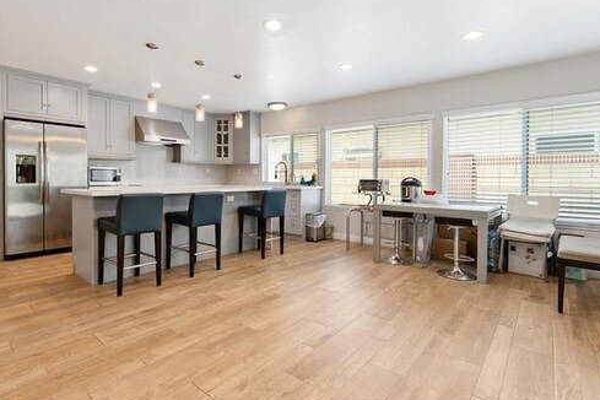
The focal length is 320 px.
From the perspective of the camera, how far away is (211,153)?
673 cm

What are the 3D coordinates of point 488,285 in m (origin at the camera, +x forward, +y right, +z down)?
(3.47, 1.90, 0.85)

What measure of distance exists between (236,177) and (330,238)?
277 cm

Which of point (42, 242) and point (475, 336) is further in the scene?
point (42, 242)

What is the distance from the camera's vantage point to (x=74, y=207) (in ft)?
11.1

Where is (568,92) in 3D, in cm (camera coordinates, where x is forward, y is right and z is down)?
(384, 302, -124)

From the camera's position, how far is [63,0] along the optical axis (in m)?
2.25

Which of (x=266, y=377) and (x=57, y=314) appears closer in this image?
(x=266, y=377)

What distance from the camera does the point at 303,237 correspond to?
5.68m

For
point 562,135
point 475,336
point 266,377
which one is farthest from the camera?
point 562,135

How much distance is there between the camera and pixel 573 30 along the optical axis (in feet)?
10.2

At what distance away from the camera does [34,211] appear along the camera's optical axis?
4002 millimetres

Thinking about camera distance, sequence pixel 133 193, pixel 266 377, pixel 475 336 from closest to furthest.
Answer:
pixel 266 377 < pixel 475 336 < pixel 133 193

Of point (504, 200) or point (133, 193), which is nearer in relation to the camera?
point (133, 193)

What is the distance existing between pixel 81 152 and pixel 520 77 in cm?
597

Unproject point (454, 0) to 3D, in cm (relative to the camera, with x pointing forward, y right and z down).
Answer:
(250, 118, -155)

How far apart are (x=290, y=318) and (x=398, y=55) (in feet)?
9.90

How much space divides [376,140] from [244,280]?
3276 mm

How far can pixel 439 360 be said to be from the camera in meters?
2.04

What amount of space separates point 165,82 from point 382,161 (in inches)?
142

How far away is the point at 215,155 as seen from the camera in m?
6.76

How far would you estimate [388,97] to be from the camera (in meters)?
5.13

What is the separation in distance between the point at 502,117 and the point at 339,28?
2.72 meters
